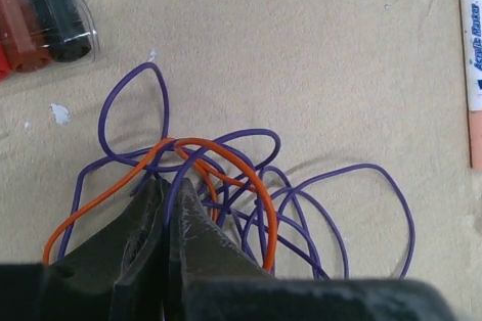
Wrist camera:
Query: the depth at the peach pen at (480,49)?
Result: 0.215 m.
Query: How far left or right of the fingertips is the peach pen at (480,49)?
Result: 0.149 m to the right.
